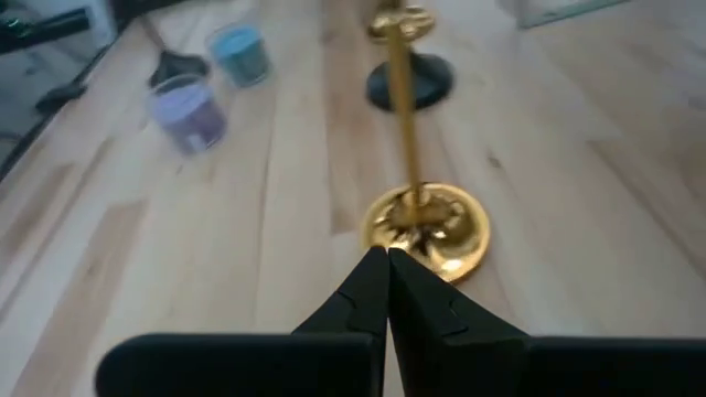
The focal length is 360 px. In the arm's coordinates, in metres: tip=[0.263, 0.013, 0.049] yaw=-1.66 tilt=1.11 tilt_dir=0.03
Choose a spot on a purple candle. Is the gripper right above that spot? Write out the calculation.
Purple candle: pixel (185, 114)
Where the gripper would land: (413, 342)
Gap right in the image: about -0.149 m
Gap up in the image: about 0.169 m
Image right, in the arm's axes = (cos(yaw), sin(yaw)) = (cos(-1.66), sin(-1.66)) = (-0.089, -0.996)
Image up, in the arm's axes = (-sin(yaw), cos(yaw)) = (0.996, -0.089)
Move = gap right * image right + gap up * image up = -0.149 * (-0.089, -0.996) + 0.169 * (0.996, -0.089) = (0.182, 0.133) m
Target = tip + move = (0.263, 0.013) + (0.182, 0.133) = (0.445, 0.146) m
Length of the move = sqrt(0.182^2 + 0.133^2) = 0.225 m
Lined up (within 0.02 m)? 0.225 >= 0.02, so no
